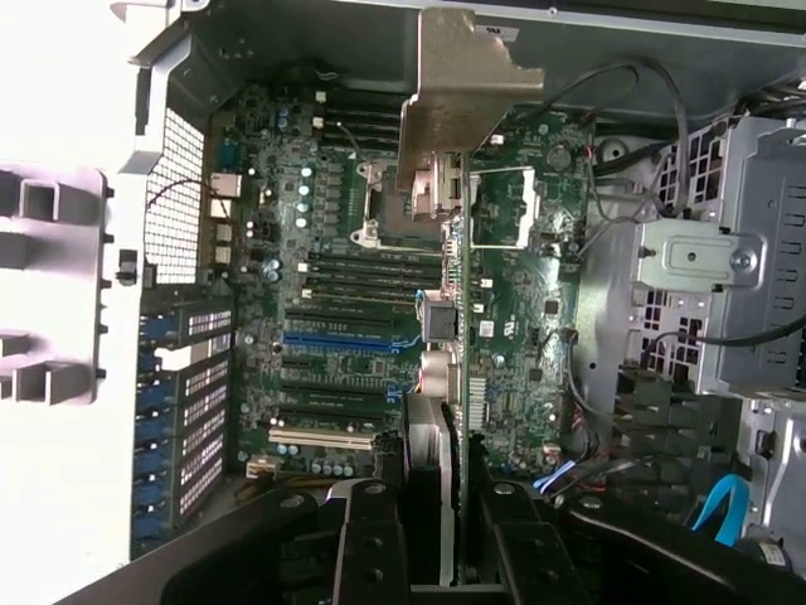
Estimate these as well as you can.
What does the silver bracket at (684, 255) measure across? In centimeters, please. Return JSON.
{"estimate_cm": 4.8}

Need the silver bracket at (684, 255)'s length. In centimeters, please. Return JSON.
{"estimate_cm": 8.9}

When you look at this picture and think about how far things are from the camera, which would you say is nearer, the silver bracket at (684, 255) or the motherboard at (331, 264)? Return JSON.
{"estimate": "silver bracket"}

